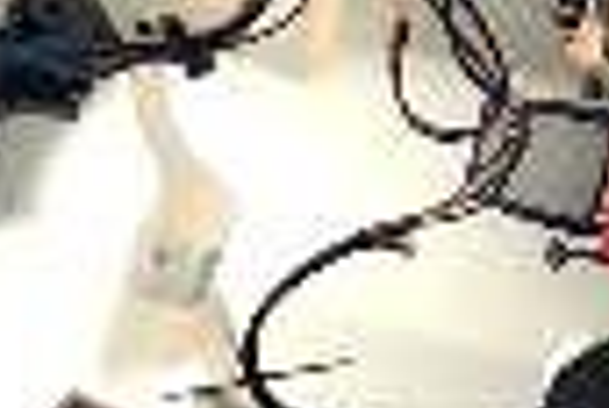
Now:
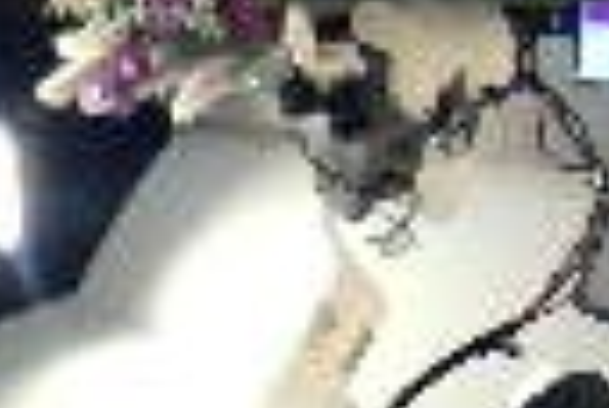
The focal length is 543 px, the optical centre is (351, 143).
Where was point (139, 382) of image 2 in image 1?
[31, 269]
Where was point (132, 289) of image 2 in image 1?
[18, 178]
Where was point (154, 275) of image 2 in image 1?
[37, 163]
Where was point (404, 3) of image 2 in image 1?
moved
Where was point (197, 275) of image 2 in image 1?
[87, 160]
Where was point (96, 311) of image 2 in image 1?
out of view
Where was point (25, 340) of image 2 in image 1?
out of view
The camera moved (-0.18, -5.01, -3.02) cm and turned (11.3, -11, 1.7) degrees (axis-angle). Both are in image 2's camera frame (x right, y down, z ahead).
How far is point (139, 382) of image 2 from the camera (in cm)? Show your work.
Same point in image 1: (31, 269)
Lens distortion: too large to triangulate
Estimated depth ≈ 213.0 cm
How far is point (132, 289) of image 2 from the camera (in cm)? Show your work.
Same point in image 1: (18, 178)
Lens distortion: too large to triangulate
Estimated depth ≈ 256.5 cm
